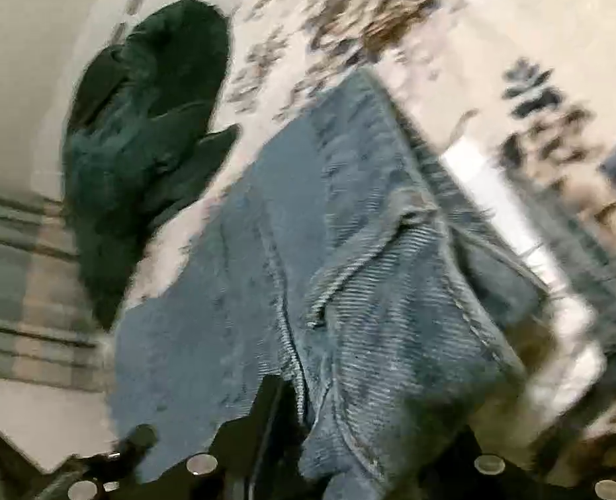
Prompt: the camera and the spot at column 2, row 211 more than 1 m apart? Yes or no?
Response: Yes.

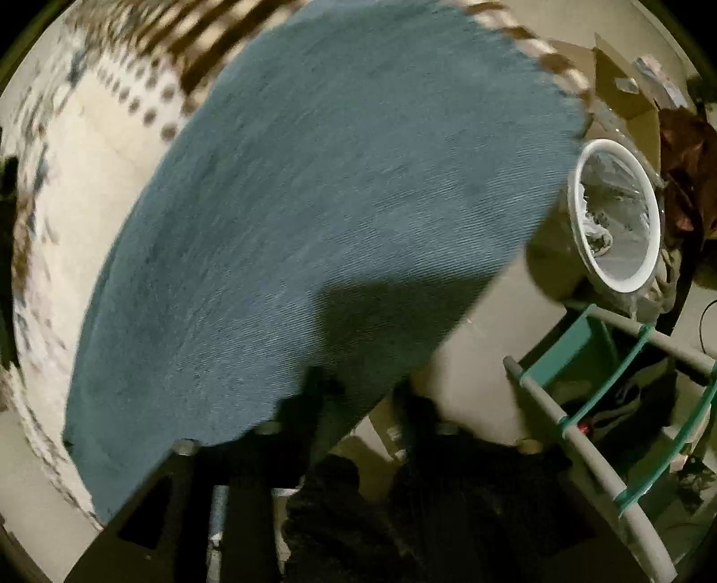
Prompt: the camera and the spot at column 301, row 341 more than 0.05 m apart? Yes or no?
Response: Yes.

